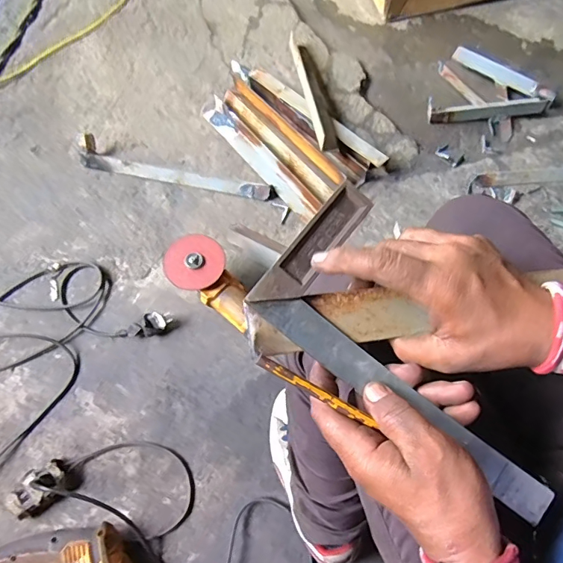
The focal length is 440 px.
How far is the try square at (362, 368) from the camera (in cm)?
30.8
